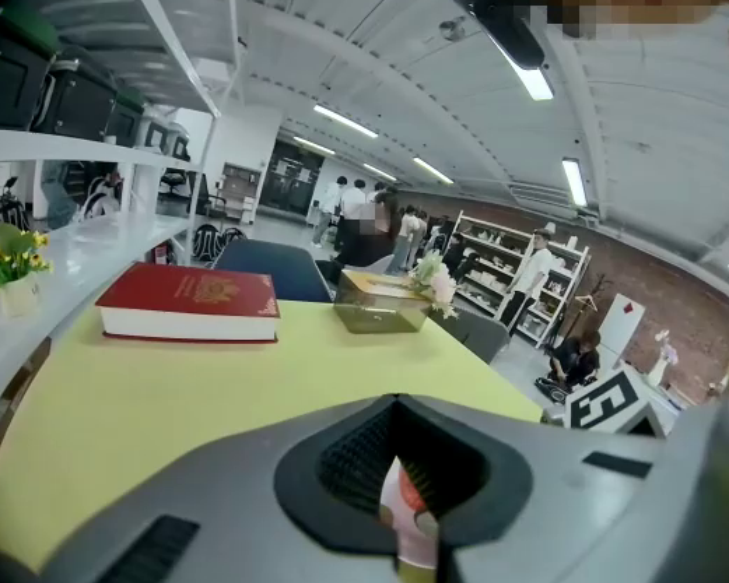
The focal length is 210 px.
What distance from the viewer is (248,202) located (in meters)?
4.342

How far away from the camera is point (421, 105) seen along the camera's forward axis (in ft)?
7.415

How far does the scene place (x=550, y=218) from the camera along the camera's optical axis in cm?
324.9

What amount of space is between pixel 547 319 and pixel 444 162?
3.933 metres

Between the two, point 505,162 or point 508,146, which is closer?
point 508,146

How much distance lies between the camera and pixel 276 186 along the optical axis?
198.33 inches

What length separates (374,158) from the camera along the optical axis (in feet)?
16.543

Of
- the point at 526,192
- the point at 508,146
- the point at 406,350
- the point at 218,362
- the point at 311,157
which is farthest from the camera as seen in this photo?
the point at 311,157

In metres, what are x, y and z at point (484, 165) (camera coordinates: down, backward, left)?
(-2.314, -3.135, -2.126)

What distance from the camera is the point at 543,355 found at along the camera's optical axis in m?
2.768

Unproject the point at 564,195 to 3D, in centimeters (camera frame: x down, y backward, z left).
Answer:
(-171.6, -254.5, -341.2)

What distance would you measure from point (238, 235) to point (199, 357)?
261.0 centimetres

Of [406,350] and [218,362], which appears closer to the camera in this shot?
[218,362]

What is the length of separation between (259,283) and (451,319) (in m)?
0.615

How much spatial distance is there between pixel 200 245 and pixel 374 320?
2.603m

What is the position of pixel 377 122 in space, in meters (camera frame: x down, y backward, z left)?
(-3.280, -3.462, -0.170)

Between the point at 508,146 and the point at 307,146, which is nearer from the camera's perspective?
the point at 508,146

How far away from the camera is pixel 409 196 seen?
5763 mm

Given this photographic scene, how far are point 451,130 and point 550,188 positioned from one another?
7.069ft

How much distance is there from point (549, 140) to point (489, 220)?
2573mm

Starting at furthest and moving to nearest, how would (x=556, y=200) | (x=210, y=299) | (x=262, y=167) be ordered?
(x=262, y=167)
(x=556, y=200)
(x=210, y=299)

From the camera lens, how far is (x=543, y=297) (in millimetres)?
3127

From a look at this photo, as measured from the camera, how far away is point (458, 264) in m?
3.276
